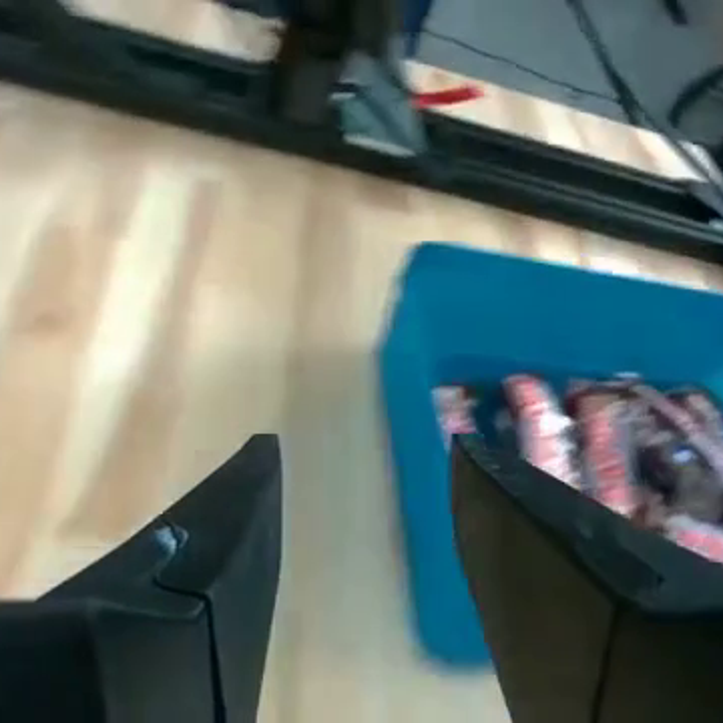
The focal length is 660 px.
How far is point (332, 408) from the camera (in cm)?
32.1
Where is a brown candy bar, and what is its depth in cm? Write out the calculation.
Position in the image: (545, 424)
Edges: (518, 438), (571, 424)
Span in pixels = sqrt((571 - 518)**2 + (438 - 424)**2) = 55 px
Physical span ~ 2.8 cm
Depth = focal length * physical span / span in pixels = 660 * 2.8 / 55 = 33.6 cm
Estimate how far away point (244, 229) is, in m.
0.384
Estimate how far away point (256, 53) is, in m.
0.499
